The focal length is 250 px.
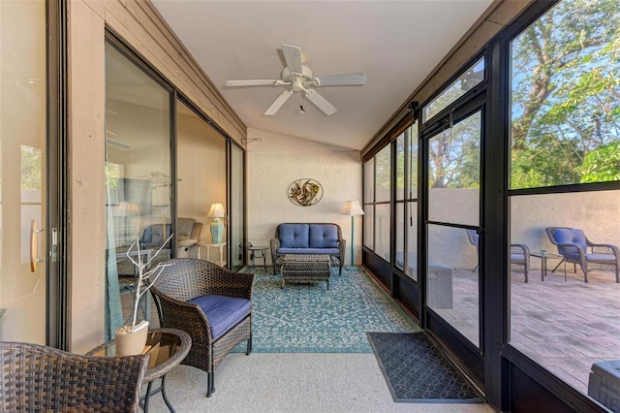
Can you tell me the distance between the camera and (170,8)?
6.18 ft

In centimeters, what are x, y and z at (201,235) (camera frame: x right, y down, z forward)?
(-199, 52, 455)

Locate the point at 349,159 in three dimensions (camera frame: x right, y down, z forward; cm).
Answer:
(88, -105, 559)

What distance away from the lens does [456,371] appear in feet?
6.39

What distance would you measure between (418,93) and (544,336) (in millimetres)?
2411

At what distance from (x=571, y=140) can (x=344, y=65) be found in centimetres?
184

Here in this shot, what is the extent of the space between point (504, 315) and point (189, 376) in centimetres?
226

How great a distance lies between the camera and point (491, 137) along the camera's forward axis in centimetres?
168

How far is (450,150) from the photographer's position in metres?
2.27

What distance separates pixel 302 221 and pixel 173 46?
3.92 meters

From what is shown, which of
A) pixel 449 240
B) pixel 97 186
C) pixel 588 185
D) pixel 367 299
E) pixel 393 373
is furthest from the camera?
pixel 367 299

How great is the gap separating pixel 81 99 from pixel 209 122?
204cm

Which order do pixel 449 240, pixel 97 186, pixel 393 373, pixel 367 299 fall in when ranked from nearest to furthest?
pixel 97 186 < pixel 393 373 < pixel 449 240 < pixel 367 299

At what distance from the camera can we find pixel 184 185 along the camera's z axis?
4.18 metres

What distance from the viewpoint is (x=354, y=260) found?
218 inches

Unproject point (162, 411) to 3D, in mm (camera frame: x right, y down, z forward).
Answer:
(-940, 1304, 1585)

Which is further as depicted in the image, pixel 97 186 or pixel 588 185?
pixel 97 186

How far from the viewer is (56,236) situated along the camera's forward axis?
4.29 ft

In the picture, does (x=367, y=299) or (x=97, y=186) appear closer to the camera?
(x=97, y=186)

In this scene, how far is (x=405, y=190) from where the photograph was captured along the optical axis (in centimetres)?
327

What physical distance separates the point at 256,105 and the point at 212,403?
359 centimetres

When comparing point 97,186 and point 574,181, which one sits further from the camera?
point 97,186

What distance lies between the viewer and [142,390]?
174 cm
